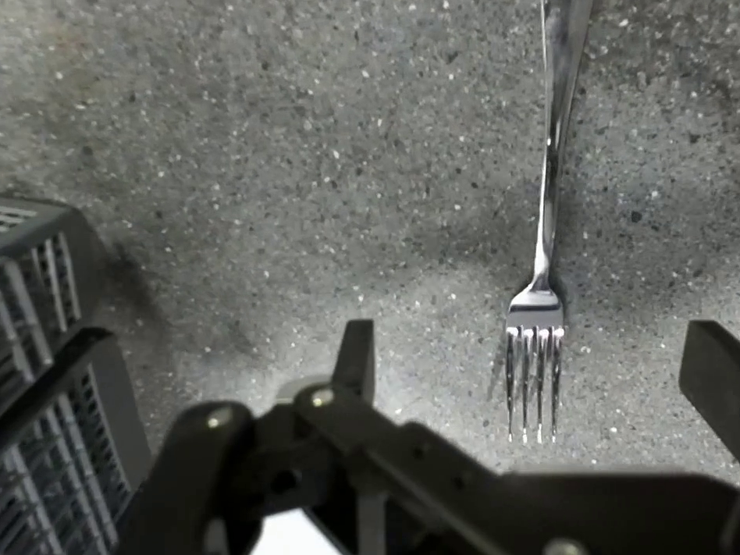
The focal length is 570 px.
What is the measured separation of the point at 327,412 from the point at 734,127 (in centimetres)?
18.5

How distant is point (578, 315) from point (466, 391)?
6.5 cm

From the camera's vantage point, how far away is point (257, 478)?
11.3 cm

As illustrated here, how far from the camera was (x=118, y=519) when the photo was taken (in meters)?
0.288

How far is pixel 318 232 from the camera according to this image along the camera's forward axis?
0.244 m

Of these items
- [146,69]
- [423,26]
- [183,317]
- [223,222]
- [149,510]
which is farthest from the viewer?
[183,317]

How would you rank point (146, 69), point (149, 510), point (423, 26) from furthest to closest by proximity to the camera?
point (146, 69) > point (423, 26) > point (149, 510)

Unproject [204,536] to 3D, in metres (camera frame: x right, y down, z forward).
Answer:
(-0.023, 0.037, 0.083)

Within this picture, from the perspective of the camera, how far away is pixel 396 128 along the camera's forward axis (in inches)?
8.62

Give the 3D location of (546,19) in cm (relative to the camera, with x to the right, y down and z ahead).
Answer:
(6.1, -8.9, 19.4)

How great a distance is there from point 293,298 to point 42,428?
107 millimetres

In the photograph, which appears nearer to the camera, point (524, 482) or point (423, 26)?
point (524, 482)

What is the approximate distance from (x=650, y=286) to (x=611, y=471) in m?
0.108

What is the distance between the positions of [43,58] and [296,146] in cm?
10.0

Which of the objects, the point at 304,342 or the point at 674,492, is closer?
the point at 674,492

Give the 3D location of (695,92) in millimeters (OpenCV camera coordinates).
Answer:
(117, -66, 196)

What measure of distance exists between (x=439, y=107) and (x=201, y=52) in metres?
0.090

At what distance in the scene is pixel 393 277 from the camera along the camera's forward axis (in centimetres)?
24.9

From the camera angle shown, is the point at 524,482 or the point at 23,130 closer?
the point at 524,482

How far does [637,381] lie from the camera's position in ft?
0.842

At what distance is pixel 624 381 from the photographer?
0.845ft

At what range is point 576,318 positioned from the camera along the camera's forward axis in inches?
9.68

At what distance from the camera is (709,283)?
0.229 metres
